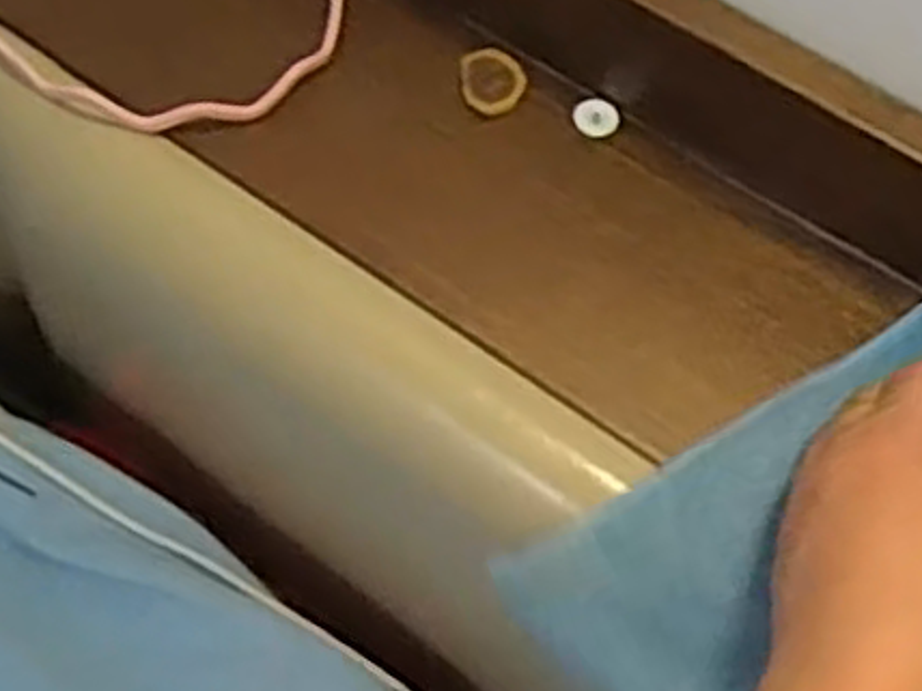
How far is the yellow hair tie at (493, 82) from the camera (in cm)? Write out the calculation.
Endpoints: (490, 46), (490, 118)
True size: about 2.8 cm
Size in pixels = 118 - 46 = 72 px
Focal length: about 1370 px
Depth = focal length * true size / size in pixels = 1370 * 2.8 / 72 = 53.3 cm
